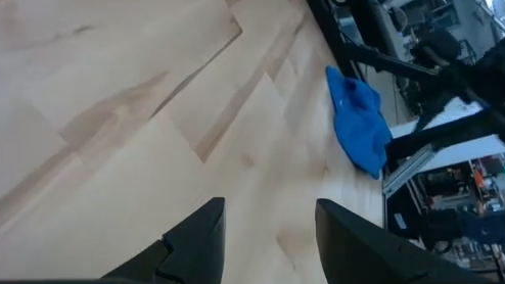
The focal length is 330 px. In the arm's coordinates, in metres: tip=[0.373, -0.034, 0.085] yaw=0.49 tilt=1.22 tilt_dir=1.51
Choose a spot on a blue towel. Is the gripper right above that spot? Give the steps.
Blue towel: at (364, 136)
Spot straight below the gripper: (121, 252)
Error right in the picture ≈ 0.321 m
Error up in the picture ≈ 0.234 m
Picture right, in the arm's axes = (cos(yaw), sin(yaw)) = (cos(0.49), sin(0.49)) = (0.882, 0.471)
Picture up, in the arm's axes = (-sin(yaw), cos(yaw)) = (-0.471, 0.882)
Move = error right × picture right + error up × picture up = 0.321 × (0.882, 0.471) + 0.234 × (-0.471, 0.882) = (0.173, 0.358) m
Goal = tip + move = (0.373, -0.034) + (0.173, 0.358) = (0.546, 0.324) m
Distance to move = √(0.173² + 0.358²) = 0.398 m
Lined up (within 0.02 m)? 0.398 ≥ 0.02, so no
